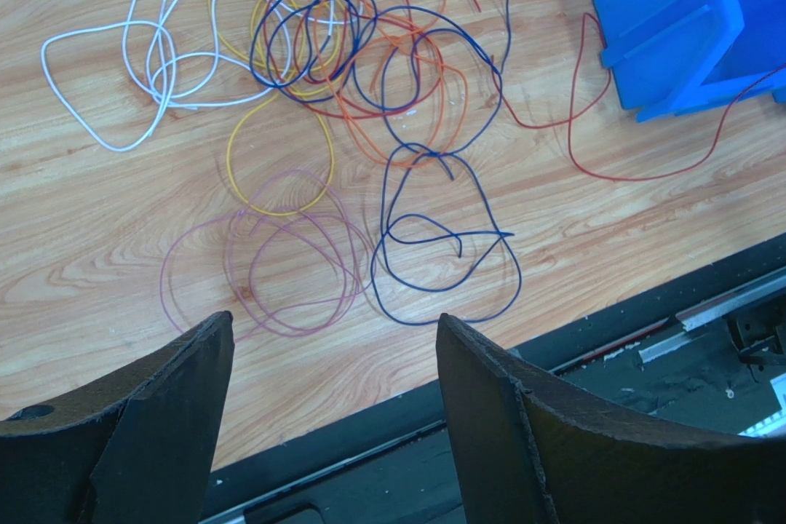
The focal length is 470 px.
Prompt: What lateral offset separates the blue bin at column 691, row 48 from the gripper's fingertips? (Unit: mm) A rough figure will do.
Response: The off-center distance of the blue bin from the gripper centerline is 264 millimeters right.

Prompt: Along the line the hand is pointing, how far ahead of the fingertips does the blue bin lie? (Unit: mm) A rough figure will do.
Response: Depth-wise, along the approach, the blue bin lies in front of the fingers by 271 millimeters.

